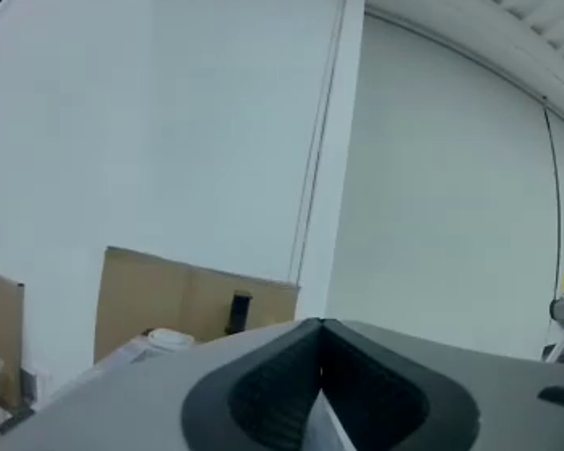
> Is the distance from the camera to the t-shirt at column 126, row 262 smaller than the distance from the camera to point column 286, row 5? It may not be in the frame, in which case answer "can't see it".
can't see it
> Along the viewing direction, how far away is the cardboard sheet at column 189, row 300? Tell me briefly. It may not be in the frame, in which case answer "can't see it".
Close to 0.702 m.
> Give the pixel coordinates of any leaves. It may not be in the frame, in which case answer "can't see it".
can't see it
